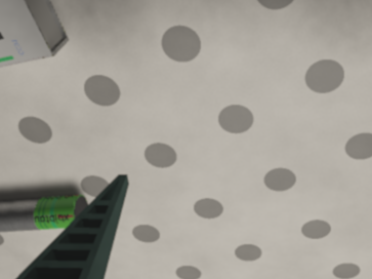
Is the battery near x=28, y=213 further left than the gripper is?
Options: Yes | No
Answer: Yes
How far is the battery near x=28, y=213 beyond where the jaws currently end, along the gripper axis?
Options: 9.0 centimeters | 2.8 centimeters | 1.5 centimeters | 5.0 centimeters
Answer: 5.0 centimeters
